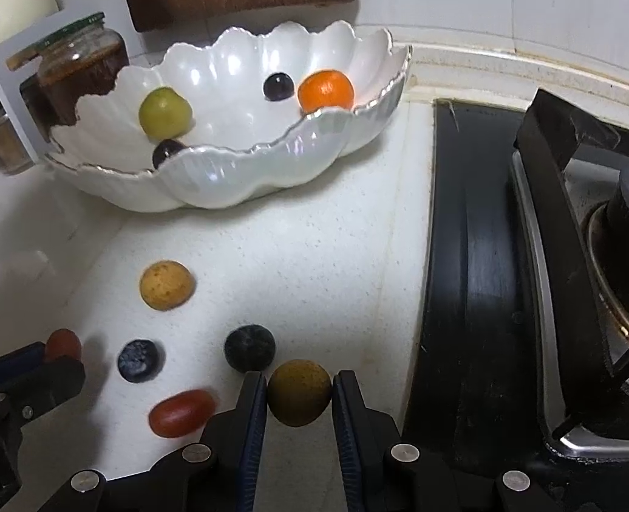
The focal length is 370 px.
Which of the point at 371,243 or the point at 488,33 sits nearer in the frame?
the point at 371,243

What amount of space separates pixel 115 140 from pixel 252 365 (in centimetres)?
25.7

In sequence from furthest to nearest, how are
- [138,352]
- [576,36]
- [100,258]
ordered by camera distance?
1. [576,36]
2. [100,258]
3. [138,352]

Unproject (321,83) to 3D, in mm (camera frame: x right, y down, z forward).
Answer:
(6, -134, 270)

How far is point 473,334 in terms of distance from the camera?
153mm

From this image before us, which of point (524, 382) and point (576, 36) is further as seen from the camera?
point (576, 36)

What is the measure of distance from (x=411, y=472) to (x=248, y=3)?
1.314ft

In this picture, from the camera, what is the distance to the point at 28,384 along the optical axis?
104 mm

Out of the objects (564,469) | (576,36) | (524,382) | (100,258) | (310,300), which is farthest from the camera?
(576,36)

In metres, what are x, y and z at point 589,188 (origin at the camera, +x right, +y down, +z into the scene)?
(0.187, -0.049, 0.202)

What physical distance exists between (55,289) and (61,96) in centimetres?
21.8

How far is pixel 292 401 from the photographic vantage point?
114 millimetres

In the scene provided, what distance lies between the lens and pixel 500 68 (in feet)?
1.023

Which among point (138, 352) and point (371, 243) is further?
point (371, 243)

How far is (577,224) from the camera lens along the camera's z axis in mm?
127

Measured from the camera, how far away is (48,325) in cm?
19.0

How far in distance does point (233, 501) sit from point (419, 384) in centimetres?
9.7

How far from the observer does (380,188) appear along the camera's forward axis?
0.773ft

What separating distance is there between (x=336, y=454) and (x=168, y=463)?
78mm

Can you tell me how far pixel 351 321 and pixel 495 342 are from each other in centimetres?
6.7

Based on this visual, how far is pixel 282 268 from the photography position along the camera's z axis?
19.8 centimetres

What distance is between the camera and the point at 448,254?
187 mm

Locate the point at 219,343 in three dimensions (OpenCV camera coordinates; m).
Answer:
(-0.045, 0.041, 0.170)
